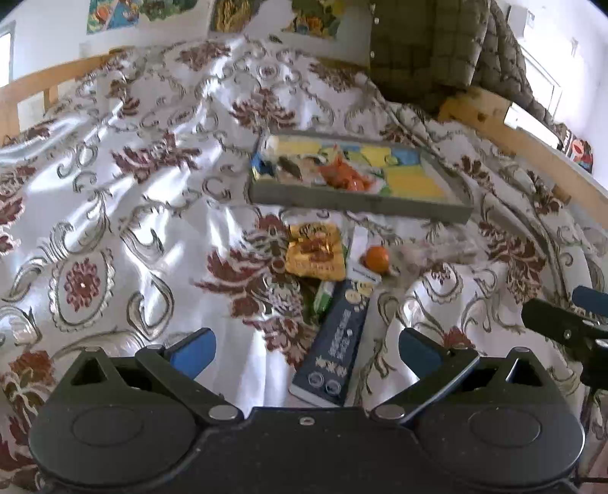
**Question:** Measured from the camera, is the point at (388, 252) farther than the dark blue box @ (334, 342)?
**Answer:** Yep

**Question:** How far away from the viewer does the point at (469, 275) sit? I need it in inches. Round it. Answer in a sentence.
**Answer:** Relative to the camera, the point at (469, 275) sits at a depth of 12 inches.

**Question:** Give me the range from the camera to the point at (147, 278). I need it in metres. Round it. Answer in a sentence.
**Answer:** The z-distance from the camera to the point at (147, 278) is 0.20 metres.

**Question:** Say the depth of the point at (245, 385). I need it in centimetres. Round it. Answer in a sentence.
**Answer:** From the lens, the point at (245, 385) is about 18 centimetres away.

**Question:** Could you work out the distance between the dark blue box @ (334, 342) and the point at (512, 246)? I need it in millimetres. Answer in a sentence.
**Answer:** The straight-line distance between the dark blue box @ (334, 342) and the point at (512, 246) is 376 millimetres.

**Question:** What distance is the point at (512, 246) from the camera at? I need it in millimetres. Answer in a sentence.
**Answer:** The point at (512, 246) sits 393 millimetres from the camera.

